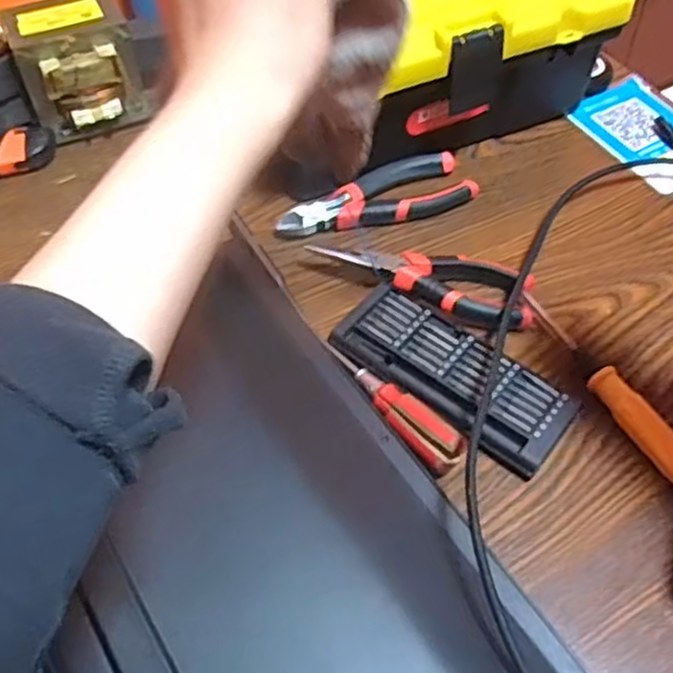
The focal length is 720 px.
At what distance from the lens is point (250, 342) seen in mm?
443

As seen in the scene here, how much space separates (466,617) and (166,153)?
26.6 cm

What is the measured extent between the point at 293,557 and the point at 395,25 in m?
0.256

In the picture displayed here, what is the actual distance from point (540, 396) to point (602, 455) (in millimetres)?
51

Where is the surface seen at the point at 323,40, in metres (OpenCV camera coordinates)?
(-0.005, -0.105, 0.256)

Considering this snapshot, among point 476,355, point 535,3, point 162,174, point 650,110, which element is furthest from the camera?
point 650,110

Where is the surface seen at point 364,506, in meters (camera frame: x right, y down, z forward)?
(0.015, 0.092, 0.388)

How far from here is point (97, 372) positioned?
0.587ft

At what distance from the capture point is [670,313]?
504 mm

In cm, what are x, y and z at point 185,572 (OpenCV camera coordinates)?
(-7.5, 11.7, 35.5)

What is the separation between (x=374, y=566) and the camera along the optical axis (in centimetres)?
36.6

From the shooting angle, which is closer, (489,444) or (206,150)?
(206,150)

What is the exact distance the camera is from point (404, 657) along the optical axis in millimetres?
341

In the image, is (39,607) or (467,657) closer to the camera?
(39,607)

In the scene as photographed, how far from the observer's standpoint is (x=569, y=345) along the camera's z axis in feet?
1.557

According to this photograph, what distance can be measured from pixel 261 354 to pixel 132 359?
10.14 inches

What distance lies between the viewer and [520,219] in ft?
1.821

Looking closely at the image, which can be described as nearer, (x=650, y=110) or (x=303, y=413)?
(x=303, y=413)

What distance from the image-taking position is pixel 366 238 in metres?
0.537

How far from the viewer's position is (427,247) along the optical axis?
53.2 cm

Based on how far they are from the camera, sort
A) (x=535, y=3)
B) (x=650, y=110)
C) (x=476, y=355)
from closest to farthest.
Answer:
(x=476, y=355)
(x=535, y=3)
(x=650, y=110)

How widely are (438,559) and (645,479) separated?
144 millimetres

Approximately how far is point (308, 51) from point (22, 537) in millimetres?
178
